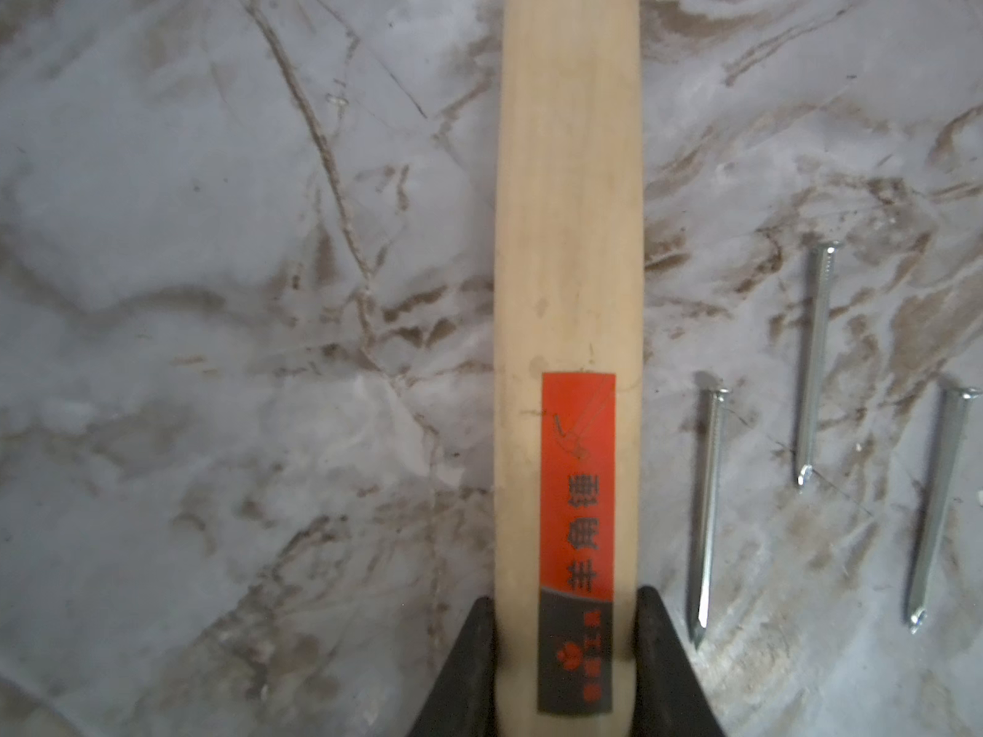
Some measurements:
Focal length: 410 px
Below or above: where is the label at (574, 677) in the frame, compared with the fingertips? Below
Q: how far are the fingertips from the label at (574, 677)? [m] About 0.021 m
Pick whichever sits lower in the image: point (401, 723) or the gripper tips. Point (401, 723)
